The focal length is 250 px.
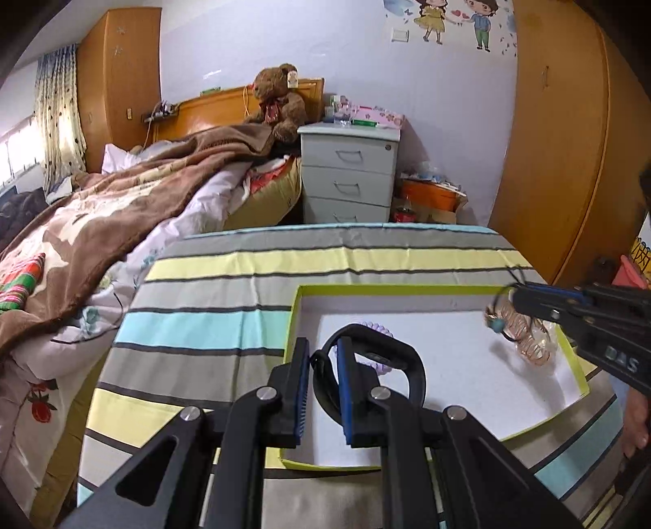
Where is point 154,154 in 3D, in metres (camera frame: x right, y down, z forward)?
(-1.052, -0.792, 1.163)

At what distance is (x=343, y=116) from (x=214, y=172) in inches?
26.53

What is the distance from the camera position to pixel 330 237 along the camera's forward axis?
34.4cm

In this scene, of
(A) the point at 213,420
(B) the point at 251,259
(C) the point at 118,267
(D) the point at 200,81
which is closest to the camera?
(A) the point at 213,420

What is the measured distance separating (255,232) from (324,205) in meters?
0.75

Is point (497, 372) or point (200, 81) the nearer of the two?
point (497, 372)

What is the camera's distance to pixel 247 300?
0.25 meters

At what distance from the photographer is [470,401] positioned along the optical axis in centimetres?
16.0

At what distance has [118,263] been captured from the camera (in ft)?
1.26

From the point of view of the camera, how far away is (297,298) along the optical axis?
0.690 ft

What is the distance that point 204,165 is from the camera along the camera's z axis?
0.71 metres

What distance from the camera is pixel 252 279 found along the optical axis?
0.902 feet

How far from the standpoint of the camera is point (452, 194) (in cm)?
106.3

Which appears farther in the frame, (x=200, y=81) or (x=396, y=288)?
(x=200, y=81)

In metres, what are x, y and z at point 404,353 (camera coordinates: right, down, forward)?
(0.046, 0.041, 0.129)

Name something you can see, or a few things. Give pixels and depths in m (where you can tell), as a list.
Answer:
- turquoise bead [497,324]: 0.171 m
- brown blanket [134,195]: 0.711 m
- wooden wardrobe [561,142]
- black wristband [411,358]: 0.129 m
- striped cloth [252,260]: 0.302 m

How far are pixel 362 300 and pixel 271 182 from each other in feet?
2.61

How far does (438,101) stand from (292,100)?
75.7 centimetres
